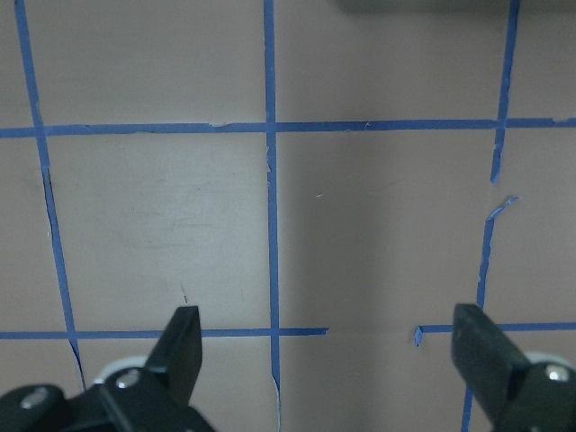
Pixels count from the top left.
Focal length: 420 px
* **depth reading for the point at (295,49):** 41.3 centimeters
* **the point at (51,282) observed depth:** 47.3 centimeters
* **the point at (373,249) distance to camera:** 46.9 centimeters
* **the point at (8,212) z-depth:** 45.1 centimeters
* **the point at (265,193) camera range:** 45.0 centimeters
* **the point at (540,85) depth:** 42.5 centimeters
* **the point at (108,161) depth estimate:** 43.9 centimeters
